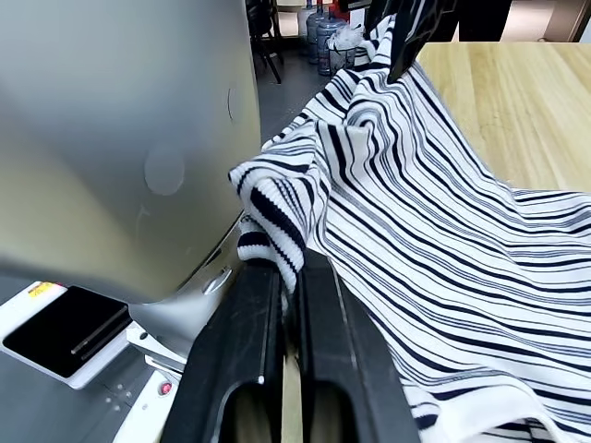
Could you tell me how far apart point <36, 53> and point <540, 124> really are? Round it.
43 centimeters
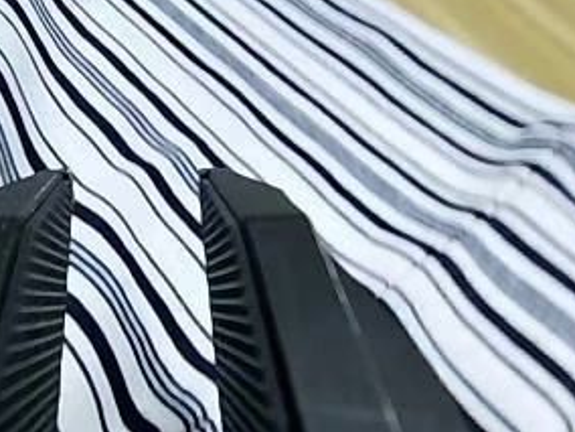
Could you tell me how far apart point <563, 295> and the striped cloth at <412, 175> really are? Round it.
4 centimeters
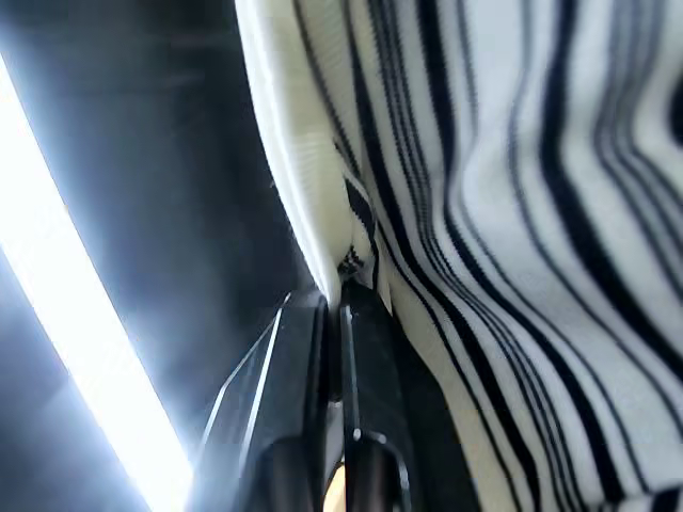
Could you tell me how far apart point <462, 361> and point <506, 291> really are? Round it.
3 centimeters
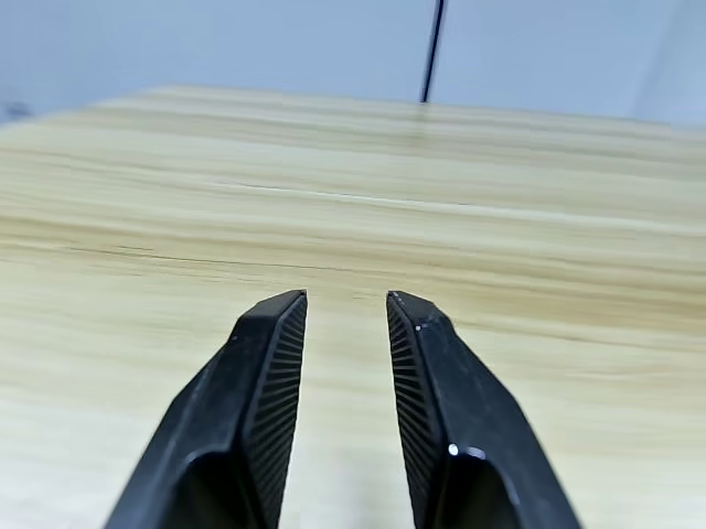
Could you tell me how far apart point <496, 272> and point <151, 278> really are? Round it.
19 centimeters
